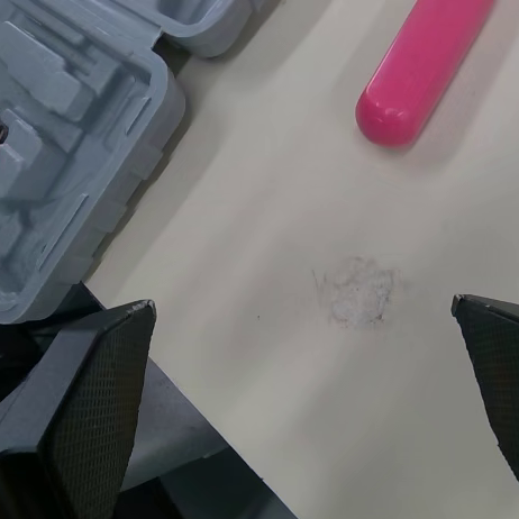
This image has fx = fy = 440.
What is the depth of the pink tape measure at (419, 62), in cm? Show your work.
Physical size ≈ 2.0 cm
Edge pixels: (391, 46), (449, 80)
Apparent size = √((449 − 391)² + (80 − 46)²) = 67 px
Depth = focal length × physical size ÷ apparent size = 440 × 2.0 ÷ 67 = 13.1 cm
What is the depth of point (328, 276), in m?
0.149
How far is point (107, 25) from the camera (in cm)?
17.1
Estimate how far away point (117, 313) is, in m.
0.086
